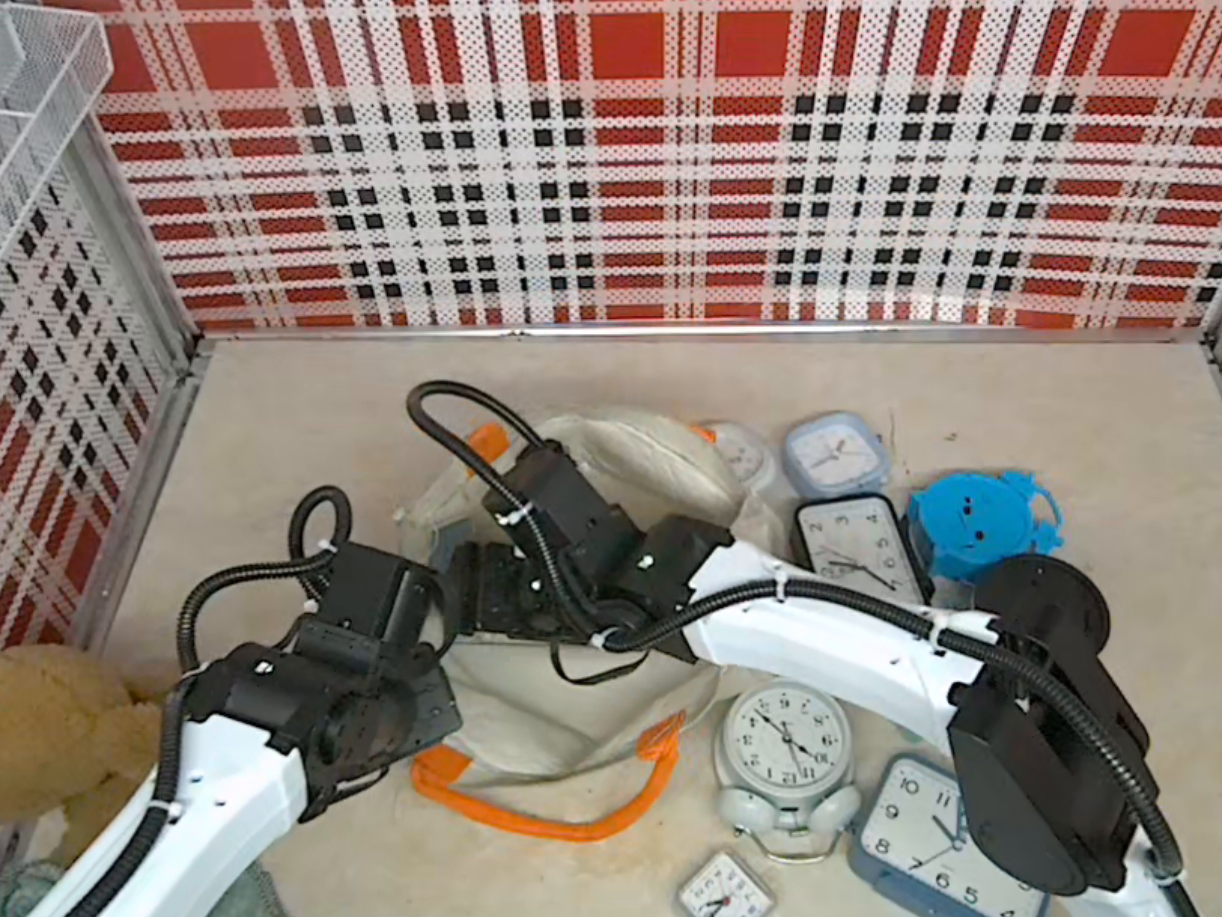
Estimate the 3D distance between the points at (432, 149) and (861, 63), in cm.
42.6
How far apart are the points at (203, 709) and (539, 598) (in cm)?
25.6
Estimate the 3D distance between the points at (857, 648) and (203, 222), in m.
0.879
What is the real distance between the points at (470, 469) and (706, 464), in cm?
21.3
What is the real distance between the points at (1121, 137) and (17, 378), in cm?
106.0
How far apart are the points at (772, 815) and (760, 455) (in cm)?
36.1
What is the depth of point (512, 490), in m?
0.682
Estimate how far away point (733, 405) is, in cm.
113.8
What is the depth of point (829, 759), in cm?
87.5
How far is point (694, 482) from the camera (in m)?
0.841
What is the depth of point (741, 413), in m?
1.124
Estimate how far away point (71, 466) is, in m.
1.065
